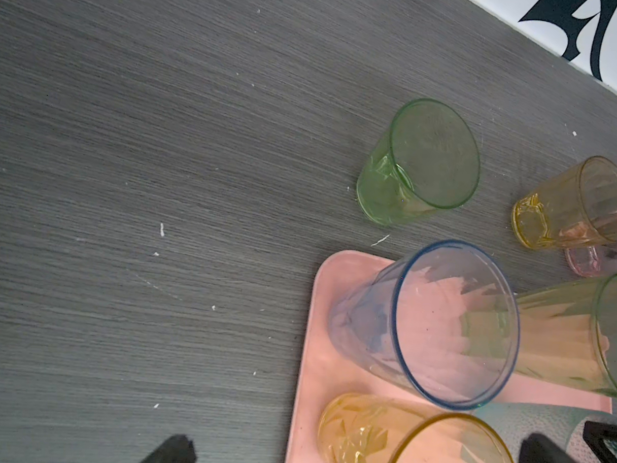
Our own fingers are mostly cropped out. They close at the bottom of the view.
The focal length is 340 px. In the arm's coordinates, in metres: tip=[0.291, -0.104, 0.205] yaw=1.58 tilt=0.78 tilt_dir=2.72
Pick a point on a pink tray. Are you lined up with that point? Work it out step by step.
Pink tray: at (329, 377)
Spot straight below the gripper: (255, 386)
Gap right in the picture ≈ 0.060 m
Gap up in the picture ≈ 0.004 m
Picture right, in the arm's axes = (cos(yaw), sin(yaw)) = (cos(1.58), sin(1.58)) = (-0.009, 1.000)
Picture up, in the arm's axes = (-sin(yaw), cos(yaw)) = (-1.000, -0.009)
Move = gap right · picture right + gap up · picture up = 0.060 · (-0.009, 1.000) + 0.004 · (-1.000, -0.009) = (-0.005, 0.060) m
Goal = tip + move = (0.291, -0.104) + (-0.005, 0.060) = (0.286, -0.044) m
Distance to move = √((-0.005)² + 0.060²) = 0.060 m
Lined up (within 0.02 m)? 0.060 ≥ 0.02, so no
